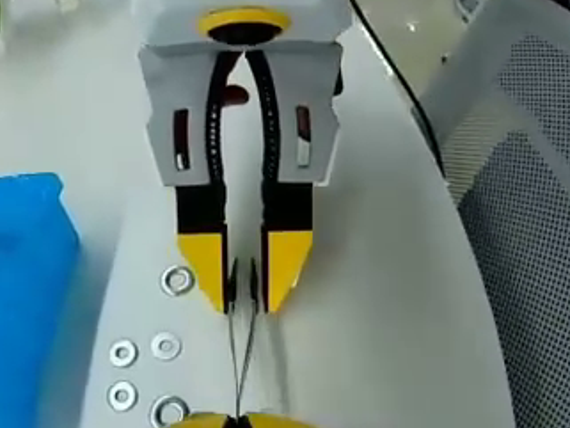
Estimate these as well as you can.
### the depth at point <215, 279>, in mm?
172

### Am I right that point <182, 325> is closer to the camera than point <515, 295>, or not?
Yes

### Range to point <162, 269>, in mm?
211

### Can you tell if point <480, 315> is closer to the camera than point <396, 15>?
Yes

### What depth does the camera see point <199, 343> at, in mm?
182

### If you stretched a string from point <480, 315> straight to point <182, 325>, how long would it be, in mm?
174

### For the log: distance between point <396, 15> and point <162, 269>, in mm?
3001

